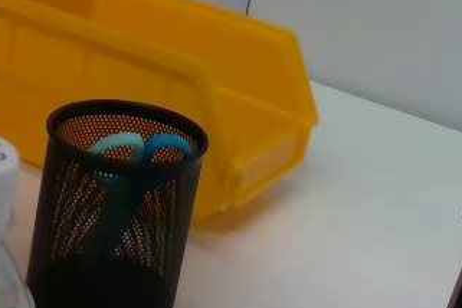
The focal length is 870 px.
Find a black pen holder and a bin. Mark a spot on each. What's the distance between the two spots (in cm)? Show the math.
Black pen holder: pixel (108, 249), depth ≈ 43.6 cm
Bin: pixel (141, 71), depth ≈ 55.9 cm
Offset in the image plane ≈ 8.5 cm
Depth offset = 55.9 - 43.6 = 12.3 cm
Distance = sqrt(offset in the image plane^2 + depth offset^2) = sqrt(8.5^2 + 12.3^2) = 15.0 cm
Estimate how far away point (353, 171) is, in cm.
74.4
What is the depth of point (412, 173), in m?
0.770
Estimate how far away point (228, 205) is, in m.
0.563
